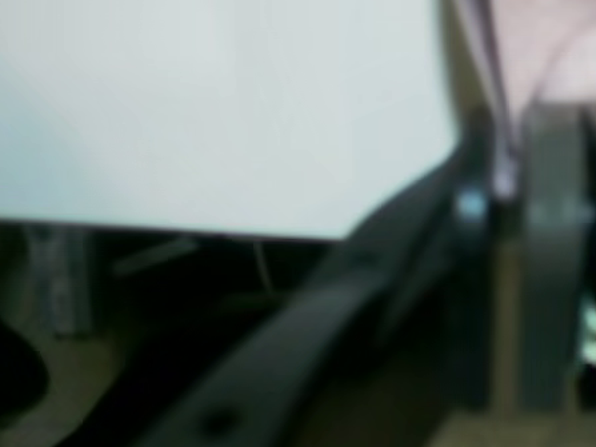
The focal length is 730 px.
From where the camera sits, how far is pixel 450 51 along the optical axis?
11.1cm

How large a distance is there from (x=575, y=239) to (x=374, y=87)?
0.042m

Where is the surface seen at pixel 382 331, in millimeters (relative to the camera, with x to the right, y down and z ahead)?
(9, 12, 81)

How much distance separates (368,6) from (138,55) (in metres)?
0.036

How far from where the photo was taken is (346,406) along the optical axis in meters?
0.076

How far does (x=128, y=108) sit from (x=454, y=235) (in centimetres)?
5.8

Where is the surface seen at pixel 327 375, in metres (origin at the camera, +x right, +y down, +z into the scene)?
(0.003, 0.015, 0.073)

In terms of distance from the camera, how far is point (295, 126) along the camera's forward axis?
12.0 cm

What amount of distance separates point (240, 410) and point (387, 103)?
6.1cm

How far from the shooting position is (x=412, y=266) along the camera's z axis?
9.0 cm

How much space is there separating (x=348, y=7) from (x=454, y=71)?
0.061 feet

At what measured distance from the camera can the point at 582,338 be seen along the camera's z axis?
9.5 centimetres

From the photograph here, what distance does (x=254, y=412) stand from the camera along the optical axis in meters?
0.069

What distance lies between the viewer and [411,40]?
0.367 ft

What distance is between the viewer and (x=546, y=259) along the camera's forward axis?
9.1 centimetres

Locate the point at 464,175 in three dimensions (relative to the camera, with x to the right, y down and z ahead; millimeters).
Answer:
(23, -7, 101)

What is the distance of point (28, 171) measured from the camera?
0.132 meters

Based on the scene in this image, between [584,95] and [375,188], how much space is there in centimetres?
3.7
